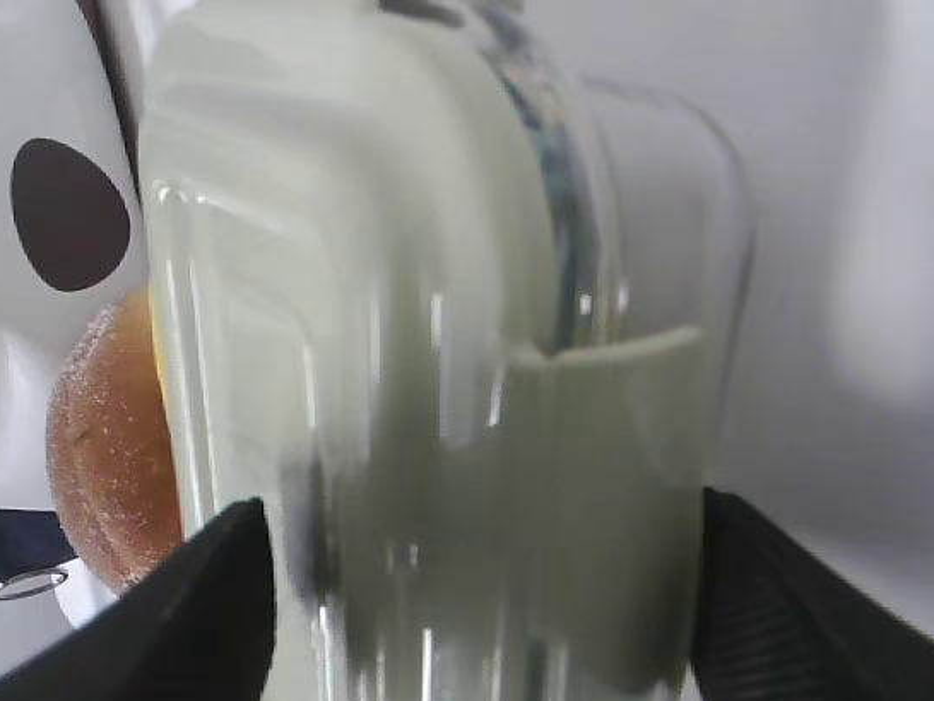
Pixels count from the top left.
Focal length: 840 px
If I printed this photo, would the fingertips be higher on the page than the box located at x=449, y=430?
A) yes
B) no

B

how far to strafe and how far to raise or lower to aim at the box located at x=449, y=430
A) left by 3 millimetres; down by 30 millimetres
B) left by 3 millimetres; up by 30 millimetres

B

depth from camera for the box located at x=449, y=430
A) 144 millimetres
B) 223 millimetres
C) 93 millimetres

C

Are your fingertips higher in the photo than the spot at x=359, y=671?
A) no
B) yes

B

